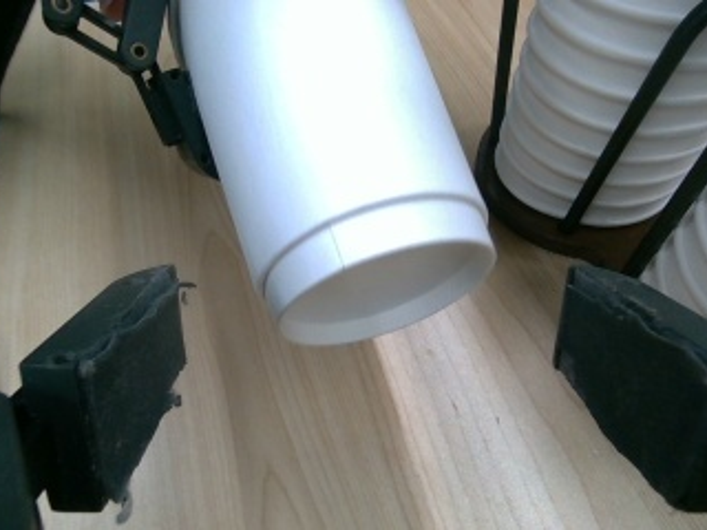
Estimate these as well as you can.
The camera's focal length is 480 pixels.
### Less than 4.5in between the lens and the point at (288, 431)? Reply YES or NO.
NO

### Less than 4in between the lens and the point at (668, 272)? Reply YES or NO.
NO

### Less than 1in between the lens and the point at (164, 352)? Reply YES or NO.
NO

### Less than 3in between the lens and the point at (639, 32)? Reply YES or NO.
NO

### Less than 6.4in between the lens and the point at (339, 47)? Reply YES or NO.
YES

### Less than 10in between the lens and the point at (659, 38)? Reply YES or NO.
YES

